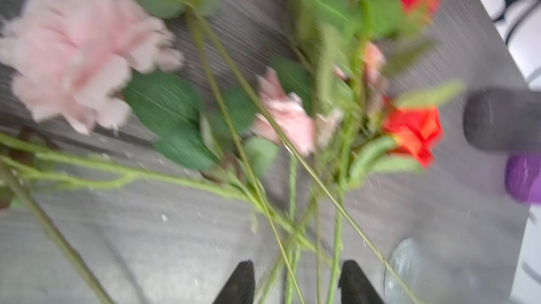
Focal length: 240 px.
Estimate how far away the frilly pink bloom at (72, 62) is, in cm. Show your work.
Physical size ≈ 7.0 cm
Edge pixels: (27, 109), (134, 0)
Size in pixels = √((134 − 27)² + (109 − 0)²) = 153 px
Depth = focal length × physical size / size in pixels = 240 × 7.0 / 153 = 11.0 cm
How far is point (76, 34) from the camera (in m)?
0.10
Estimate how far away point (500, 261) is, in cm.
53.8
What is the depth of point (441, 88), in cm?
20.7
